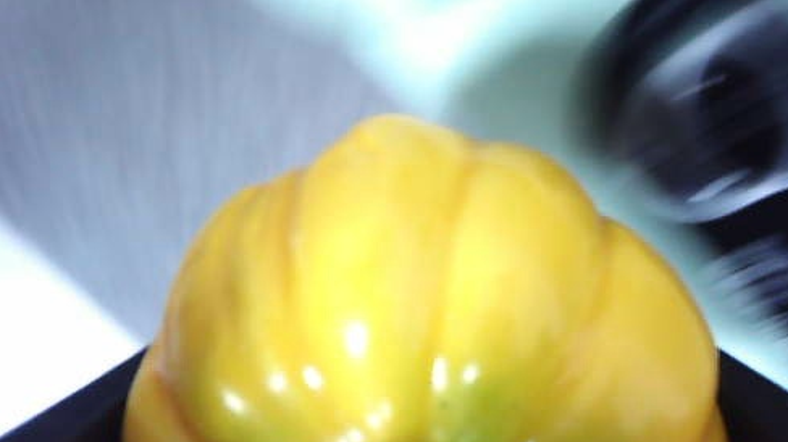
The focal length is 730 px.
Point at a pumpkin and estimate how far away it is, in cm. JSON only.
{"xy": [428, 355], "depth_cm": 7.5}
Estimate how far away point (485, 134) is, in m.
0.155
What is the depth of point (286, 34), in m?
0.212
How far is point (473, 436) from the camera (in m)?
0.074
